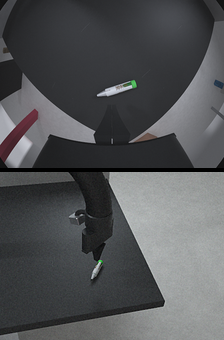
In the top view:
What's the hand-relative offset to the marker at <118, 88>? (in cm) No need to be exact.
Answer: right 1 cm, then up 1 cm, then forward 5 cm
